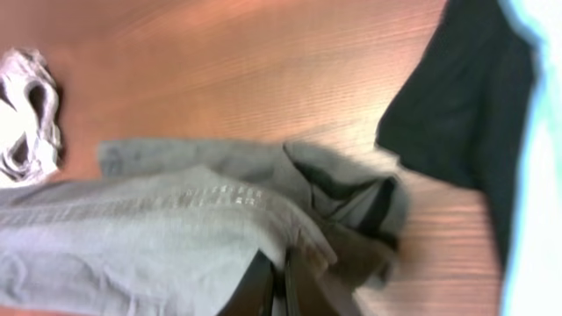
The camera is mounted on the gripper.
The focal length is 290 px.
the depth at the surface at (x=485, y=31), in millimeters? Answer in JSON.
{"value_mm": 303}

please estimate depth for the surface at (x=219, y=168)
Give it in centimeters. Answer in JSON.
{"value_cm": 42.5}

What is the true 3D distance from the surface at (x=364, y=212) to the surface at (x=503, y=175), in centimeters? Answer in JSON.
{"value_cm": 14.6}

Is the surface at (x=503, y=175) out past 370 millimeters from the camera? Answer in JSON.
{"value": false}

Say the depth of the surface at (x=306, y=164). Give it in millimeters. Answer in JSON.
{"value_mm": 377}

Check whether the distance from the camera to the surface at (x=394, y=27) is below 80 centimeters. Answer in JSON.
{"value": true}

